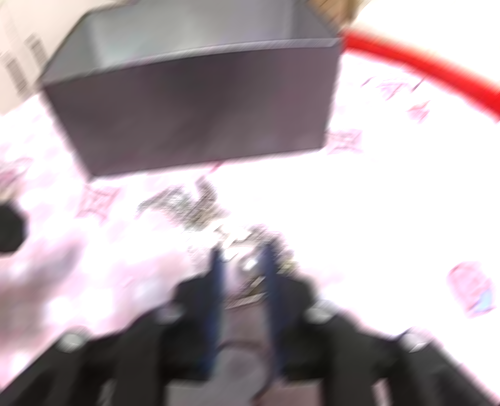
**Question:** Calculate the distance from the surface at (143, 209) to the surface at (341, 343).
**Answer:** Approx. 118 mm

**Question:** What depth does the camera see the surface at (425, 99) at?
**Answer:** Approx. 201 mm

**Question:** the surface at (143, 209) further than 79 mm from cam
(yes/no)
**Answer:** Yes

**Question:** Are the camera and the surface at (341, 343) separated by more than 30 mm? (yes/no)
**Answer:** Yes

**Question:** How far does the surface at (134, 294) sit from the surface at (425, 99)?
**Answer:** Approx. 229 mm

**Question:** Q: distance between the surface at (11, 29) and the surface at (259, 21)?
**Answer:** Approx. 608 mm

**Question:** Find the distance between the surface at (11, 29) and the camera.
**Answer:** Approx. 436 mm

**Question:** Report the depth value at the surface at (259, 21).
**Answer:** Approx. 189 mm

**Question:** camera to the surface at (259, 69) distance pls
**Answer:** Approx. 123 mm

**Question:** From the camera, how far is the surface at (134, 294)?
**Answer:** Approx. 129 mm

